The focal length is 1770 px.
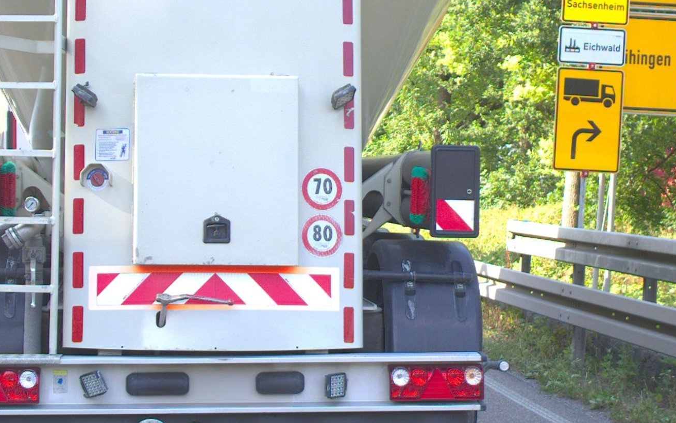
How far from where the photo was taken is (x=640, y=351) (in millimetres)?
12977

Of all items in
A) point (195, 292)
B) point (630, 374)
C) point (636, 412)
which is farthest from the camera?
point (630, 374)

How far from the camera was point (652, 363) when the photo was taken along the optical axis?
508 inches

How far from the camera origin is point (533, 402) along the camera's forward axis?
1254 cm

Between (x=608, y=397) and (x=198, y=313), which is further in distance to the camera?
(x=608, y=397)

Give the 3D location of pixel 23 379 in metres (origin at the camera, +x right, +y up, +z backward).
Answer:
(-1.38, -0.73, -7.70)

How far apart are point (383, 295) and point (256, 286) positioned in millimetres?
1417

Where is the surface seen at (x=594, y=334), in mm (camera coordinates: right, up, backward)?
(1981, -944, -13724)

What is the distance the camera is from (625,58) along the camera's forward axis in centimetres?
1537

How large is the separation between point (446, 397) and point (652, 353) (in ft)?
17.4

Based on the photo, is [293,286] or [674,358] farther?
[674,358]

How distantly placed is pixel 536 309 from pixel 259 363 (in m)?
5.64

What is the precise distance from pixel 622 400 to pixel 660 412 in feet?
1.68

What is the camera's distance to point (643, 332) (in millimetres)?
12127

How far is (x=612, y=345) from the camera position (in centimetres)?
1383

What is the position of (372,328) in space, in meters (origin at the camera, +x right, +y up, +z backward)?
(0.15, -0.51, -7.79)

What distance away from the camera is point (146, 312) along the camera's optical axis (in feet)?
25.4

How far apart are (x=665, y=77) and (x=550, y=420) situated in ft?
21.1

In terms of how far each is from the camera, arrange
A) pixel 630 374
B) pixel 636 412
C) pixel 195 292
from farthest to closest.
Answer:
1. pixel 630 374
2. pixel 636 412
3. pixel 195 292

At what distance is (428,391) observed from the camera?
25.7ft

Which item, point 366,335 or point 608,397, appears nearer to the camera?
point 366,335

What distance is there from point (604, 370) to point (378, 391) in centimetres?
593

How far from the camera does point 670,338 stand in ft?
38.1
